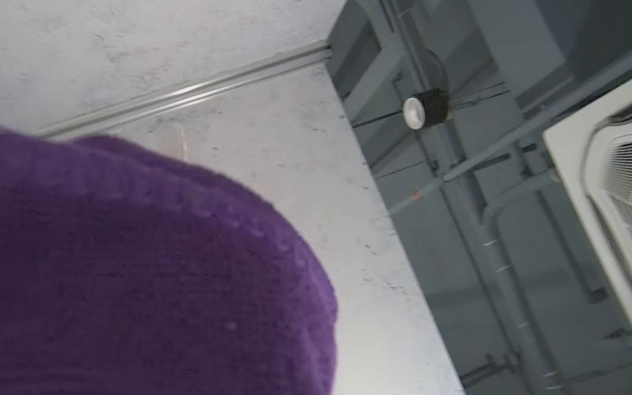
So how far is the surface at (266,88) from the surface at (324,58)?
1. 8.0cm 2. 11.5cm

2

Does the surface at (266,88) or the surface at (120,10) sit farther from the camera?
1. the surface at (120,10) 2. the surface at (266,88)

2

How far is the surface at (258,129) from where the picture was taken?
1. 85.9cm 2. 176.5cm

1

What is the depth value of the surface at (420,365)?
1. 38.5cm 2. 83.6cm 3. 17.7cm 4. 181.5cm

2

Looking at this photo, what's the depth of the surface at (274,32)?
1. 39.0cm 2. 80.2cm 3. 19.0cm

2

